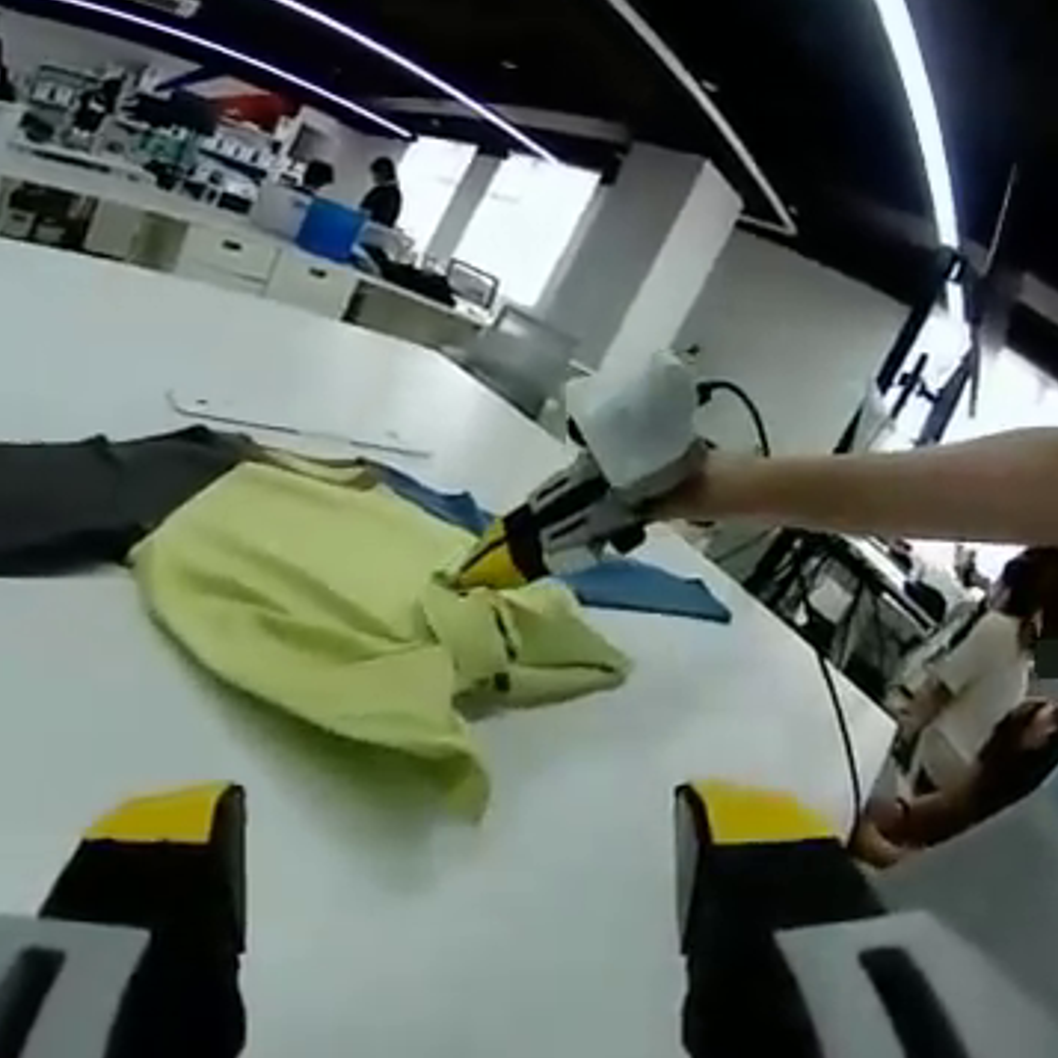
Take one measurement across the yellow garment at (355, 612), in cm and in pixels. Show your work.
Actual span ≈ 24.0 cm
Edges: (175, 512), (520, 704)
Span in pixels = √((520 - 175)² + (704 - 512)²) = 395 px
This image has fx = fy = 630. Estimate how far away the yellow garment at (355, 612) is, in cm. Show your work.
Depth = focal length × actual span / span in pixels = 630 × 24.0 / 395 = 38.3 cm
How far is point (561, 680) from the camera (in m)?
0.394
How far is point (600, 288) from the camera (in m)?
4.293
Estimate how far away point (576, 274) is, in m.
4.459
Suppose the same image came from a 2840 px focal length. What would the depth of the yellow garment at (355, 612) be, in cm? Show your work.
Depth = focal length × actual span / span in pixels = 2840 × 24.0 / 395 = 172.6 cm
